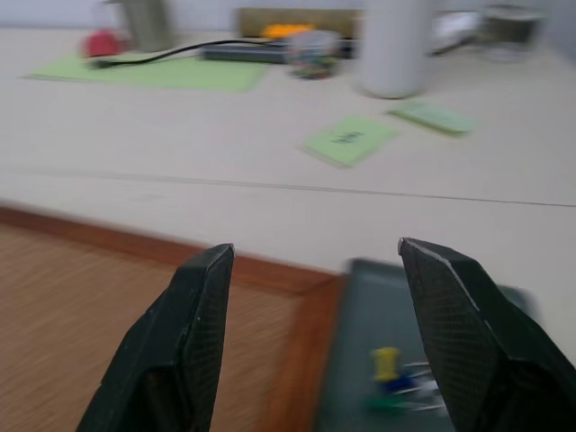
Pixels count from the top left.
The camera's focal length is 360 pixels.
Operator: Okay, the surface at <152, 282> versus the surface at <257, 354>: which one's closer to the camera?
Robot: the surface at <257, 354>
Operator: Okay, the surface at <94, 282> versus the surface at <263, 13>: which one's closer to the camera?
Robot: the surface at <94, 282>
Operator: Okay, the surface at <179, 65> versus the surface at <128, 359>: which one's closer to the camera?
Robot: the surface at <128, 359>
